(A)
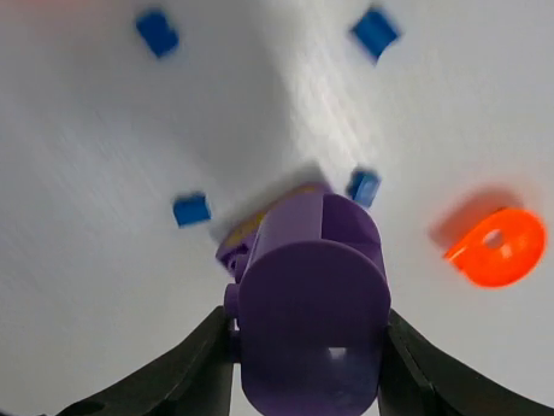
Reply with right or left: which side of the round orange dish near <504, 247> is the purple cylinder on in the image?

Left.

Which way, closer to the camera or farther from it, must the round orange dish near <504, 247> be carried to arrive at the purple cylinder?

Closer.

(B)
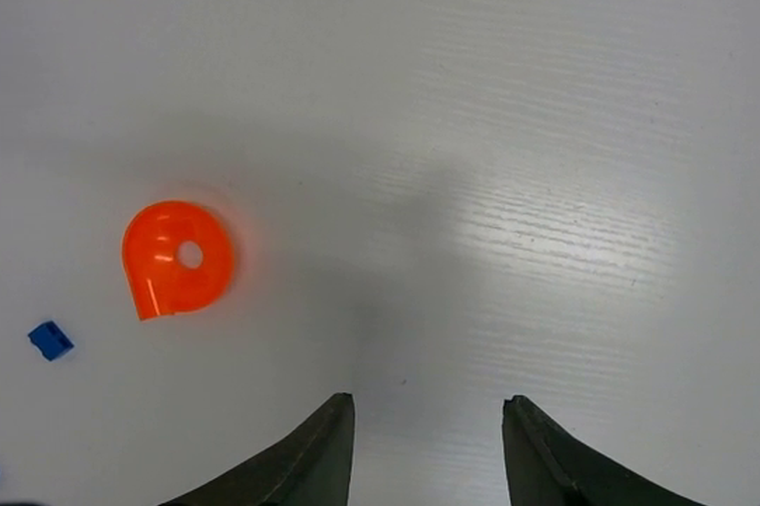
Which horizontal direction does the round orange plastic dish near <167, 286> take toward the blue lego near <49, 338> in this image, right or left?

Left.

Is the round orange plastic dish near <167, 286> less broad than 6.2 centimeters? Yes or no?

Yes.

